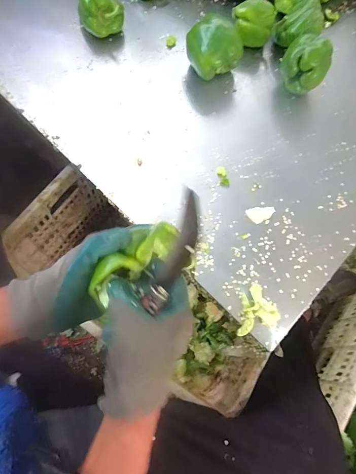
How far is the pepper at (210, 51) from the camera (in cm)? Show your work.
Opposite edges: (202, 17), (226, 73)
Actual size ≈ 11.8 cm
Size in the image = √((226 − 202)² + (73 − 17)²) = 61 px
Focal length ≈ 300 px
Depth = focal length × actual size / size in the image = 300 × 11.8 / 61 = 58.0 cm
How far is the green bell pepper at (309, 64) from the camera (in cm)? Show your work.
Opposite edges: (306, 34), (306, 93)
Actual size ≈ 11.8 cm
Size in the image = 93 − 34 = 59 px
Depth = focal length × actual size / size in the image = 300 × 11.8 / 59 = 60.0 cm
